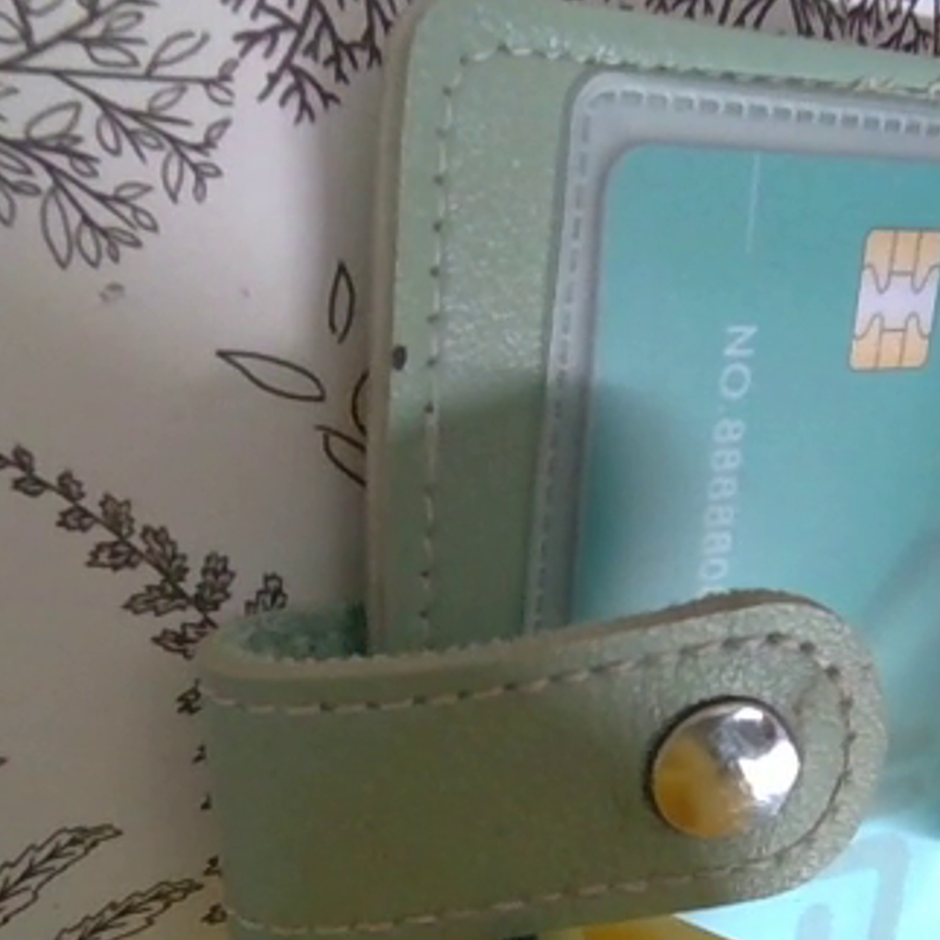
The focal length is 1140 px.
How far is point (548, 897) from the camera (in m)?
0.074
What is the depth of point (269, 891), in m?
0.072
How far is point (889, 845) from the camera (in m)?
0.109
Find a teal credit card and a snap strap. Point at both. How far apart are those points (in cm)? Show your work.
Teal credit card: pixel (845, 350), depth: about 8.9 cm
Snap strap: pixel (475, 793), depth: about 7.1 cm
Gap across the image: about 4.2 cm
Depth gap = 8.9 - 7.1 = 1.8 cm
Distance = sqrt(gap across the image^2 + depth gap^2) = sqrt(4.2^2 + 1.8^2) = 4.6 cm
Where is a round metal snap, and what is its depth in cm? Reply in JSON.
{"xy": [729, 763], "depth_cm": 7.2}
